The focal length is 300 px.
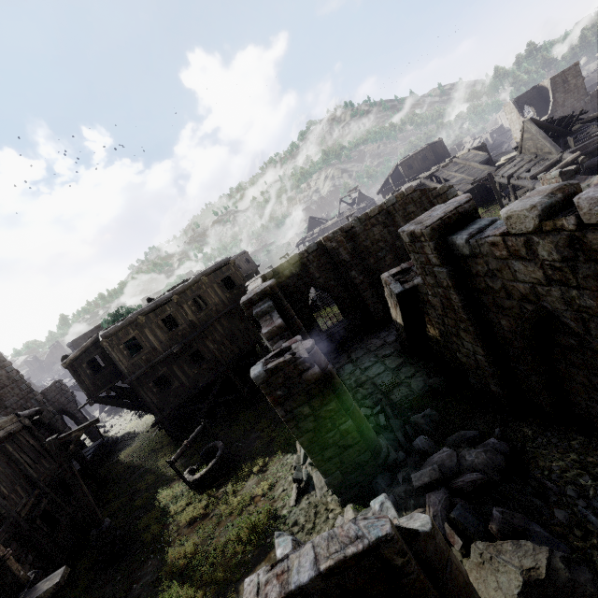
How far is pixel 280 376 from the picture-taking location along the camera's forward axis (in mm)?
6719

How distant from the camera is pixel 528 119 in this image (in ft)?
83.3

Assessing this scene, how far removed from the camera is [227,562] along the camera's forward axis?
7.98m

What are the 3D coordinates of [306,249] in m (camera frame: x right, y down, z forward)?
(0.39, -2.73, 16.64)

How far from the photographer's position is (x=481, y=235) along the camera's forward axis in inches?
228

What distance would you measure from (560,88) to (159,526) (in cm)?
5958

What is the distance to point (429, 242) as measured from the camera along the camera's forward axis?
6.77m

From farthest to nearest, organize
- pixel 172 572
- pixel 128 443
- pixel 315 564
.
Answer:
pixel 128 443 > pixel 172 572 > pixel 315 564

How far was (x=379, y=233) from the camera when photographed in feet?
56.0

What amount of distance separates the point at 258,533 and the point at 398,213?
15909 millimetres

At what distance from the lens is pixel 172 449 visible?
17922mm

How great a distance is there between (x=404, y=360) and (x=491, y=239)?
8643 mm

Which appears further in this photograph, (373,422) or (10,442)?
(10,442)

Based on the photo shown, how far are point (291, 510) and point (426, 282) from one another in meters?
7.56

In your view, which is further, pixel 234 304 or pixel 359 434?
pixel 234 304

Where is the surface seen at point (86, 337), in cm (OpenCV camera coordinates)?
(-2837, 518, 3991)

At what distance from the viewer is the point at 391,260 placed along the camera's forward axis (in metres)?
17.5

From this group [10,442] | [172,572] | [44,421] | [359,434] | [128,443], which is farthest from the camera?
[128,443]

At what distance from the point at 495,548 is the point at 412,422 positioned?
4713mm

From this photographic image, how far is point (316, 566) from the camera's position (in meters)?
2.12

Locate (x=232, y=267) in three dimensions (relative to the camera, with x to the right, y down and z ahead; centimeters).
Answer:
(-459, -215, 2053)

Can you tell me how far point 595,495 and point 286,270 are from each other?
13.8 m

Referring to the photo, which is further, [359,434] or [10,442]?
[10,442]
